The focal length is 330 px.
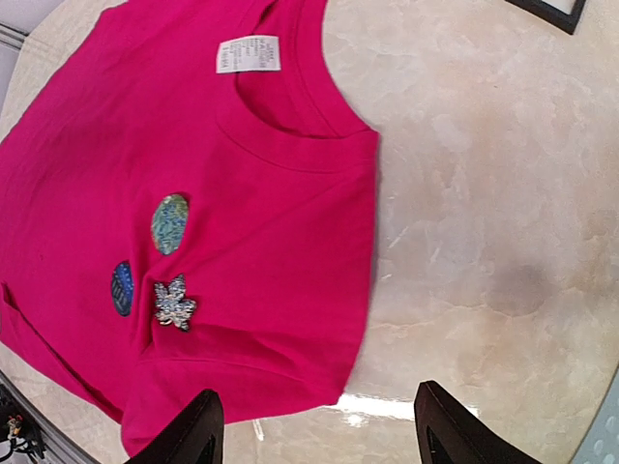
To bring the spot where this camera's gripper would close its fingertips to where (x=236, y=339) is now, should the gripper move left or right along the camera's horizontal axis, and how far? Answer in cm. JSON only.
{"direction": "left", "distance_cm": 4.8}

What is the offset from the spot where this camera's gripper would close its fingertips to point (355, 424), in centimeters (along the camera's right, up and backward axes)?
(2.5, -6.2, -7.9)

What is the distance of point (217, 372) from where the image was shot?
0.594ft

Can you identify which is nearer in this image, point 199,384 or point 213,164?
point 199,384

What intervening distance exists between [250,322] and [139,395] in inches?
4.01

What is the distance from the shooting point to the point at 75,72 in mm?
309

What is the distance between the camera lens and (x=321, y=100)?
188mm

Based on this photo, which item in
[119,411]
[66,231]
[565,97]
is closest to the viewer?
[565,97]

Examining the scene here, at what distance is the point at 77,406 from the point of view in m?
0.28

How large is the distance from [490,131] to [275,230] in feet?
0.44

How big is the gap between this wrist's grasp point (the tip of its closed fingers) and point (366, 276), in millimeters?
86

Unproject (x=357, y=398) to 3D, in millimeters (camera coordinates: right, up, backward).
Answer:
(26, -97, -173)

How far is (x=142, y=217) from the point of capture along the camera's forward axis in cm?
23.3

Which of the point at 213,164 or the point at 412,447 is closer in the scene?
the point at 412,447

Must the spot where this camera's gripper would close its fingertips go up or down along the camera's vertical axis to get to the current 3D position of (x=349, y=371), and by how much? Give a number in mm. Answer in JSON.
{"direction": "down", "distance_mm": 23}

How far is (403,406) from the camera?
0.537 ft

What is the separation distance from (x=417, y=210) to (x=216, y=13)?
8.91 inches

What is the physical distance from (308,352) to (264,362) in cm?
2.7

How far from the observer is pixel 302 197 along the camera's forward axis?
0.609 feet

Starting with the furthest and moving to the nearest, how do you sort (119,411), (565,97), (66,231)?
(66,231), (119,411), (565,97)

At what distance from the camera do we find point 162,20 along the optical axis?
0.25m

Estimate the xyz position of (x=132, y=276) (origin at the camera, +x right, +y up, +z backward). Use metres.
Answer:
(-0.135, -0.034, -0.223)

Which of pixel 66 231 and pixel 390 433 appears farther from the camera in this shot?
pixel 66 231

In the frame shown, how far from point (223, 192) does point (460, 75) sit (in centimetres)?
16.1

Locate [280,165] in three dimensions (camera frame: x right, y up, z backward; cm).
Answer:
(-1.9, 3.9, -19.1)

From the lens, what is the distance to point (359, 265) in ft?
0.56

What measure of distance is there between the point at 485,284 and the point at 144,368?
22.0 cm
